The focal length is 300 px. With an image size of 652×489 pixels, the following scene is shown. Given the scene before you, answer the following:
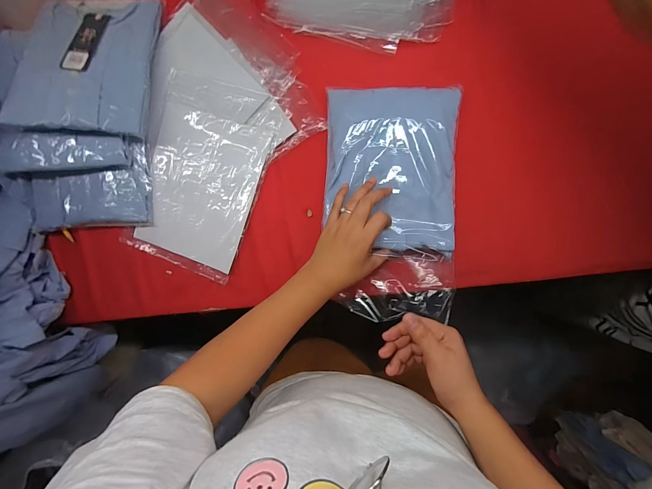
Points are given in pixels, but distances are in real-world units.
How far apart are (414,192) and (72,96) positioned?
0.56m

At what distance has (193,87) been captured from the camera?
0.53 m

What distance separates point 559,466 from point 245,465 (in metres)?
1.34

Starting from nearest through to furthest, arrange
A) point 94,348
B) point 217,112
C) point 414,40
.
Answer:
point 414,40, point 217,112, point 94,348

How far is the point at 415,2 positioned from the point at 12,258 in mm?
788

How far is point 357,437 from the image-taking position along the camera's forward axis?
0.893 ft

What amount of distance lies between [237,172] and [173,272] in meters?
0.22

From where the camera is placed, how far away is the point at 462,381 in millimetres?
352

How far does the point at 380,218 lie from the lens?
0.42 metres

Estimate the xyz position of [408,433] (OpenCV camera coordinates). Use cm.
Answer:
(8.0, 18.2, 29.2)

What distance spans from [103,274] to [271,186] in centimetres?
37.0

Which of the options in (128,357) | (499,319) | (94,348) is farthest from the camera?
(499,319)

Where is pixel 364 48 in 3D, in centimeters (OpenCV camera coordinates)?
(6.3, -31.7, 48.8)

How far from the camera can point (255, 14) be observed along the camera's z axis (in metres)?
0.51

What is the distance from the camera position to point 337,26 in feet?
1.59

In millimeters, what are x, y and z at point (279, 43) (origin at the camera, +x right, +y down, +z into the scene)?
(-79, -339, 510)

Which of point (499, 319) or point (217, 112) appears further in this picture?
point (499, 319)

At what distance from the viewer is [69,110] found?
1.563 feet

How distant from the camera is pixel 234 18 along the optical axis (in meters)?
0.52

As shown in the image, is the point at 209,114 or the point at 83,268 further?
the point at 83,268

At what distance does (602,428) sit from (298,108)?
4.365 feet

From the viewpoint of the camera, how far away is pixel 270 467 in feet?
0.72

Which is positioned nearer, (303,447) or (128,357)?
(303,447)
